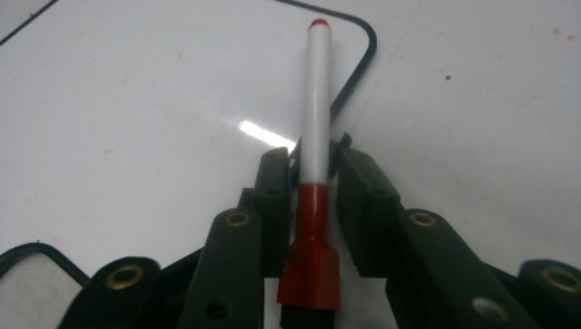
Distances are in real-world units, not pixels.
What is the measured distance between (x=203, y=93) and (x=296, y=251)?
0.091 meters

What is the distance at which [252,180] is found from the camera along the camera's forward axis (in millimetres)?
117

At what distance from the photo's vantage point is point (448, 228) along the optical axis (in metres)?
0.066

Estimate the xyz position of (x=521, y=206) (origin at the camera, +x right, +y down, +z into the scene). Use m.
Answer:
(0.080, 0.015, 0.103)

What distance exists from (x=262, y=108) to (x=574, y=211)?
0.120 m

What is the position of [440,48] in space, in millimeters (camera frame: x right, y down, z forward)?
(71, -54, 139)

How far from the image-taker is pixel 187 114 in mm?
137

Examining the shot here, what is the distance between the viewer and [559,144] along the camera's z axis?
0.363ft

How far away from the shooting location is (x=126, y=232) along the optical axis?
0.115 meters

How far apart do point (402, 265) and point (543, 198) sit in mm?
75

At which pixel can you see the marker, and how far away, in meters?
(315, 130), 0.100 meters

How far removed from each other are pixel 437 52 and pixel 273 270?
0.408 feet

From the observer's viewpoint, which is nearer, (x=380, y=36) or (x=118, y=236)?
(x=118, y=236)

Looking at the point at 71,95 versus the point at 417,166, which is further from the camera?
the point at 71,95

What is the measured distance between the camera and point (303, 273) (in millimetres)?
81

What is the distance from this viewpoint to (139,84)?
0.492 ft

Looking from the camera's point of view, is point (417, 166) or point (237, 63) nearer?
point (417, 166)

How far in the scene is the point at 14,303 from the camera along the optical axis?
0.110m
